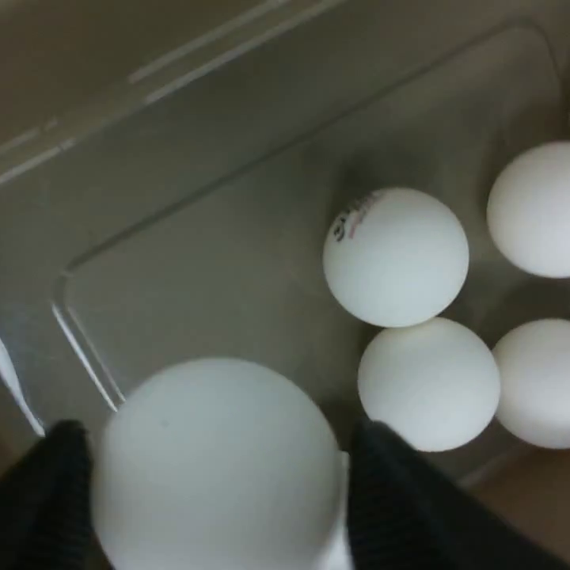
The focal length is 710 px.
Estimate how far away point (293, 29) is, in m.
0.203
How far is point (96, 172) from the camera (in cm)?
19.9
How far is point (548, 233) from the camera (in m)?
0.205
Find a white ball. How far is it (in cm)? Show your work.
Pixel: (397, 250)
Edge pixels: (336, 299), (457, 218)
Apparent span = sqrt((457 - 336)^2 + (299 - 218)^2) = 146 px
True span ≈ 4.0 cm
Depth = focal length * true span / apparent span = 710 * 4.0 / 146 = 19.5 cm
